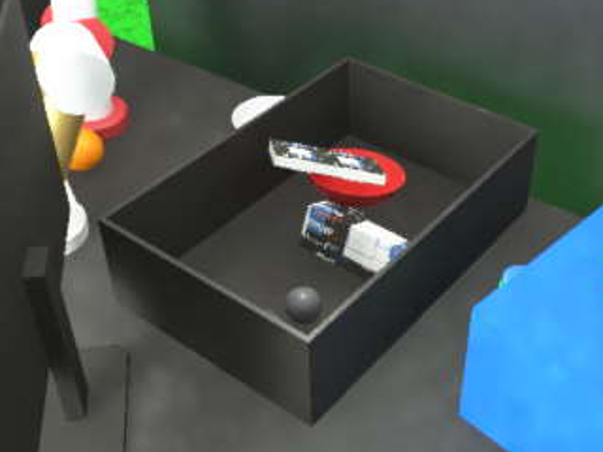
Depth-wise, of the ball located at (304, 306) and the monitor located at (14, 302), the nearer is the monitor.
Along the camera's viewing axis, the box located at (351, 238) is 144 cm out.
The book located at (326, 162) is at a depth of 145 cm.
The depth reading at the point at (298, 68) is 212 cm.
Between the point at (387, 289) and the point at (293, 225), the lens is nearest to the point at (387, 289).
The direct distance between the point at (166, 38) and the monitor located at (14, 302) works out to 143 cm.
